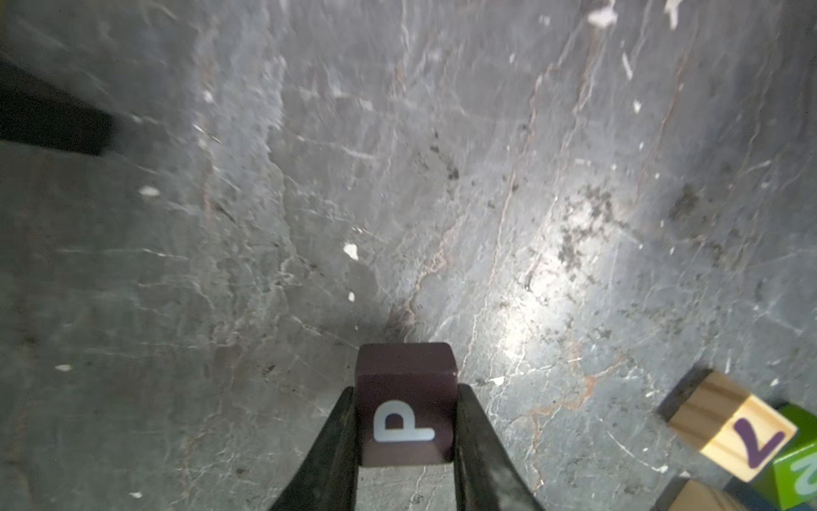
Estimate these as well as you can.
Tell me how the hand must move, in its own frame, to be at the block at pixel (404, 375). Write numbers in words.
Answer: Left zero centimetres, then up two centimetres, then back one centimetre
